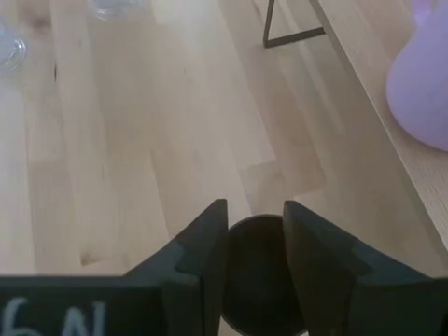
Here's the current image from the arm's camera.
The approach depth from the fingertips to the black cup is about 4 centimetres.
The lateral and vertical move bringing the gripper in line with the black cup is 1 centimetre right and 8 centimetres down.
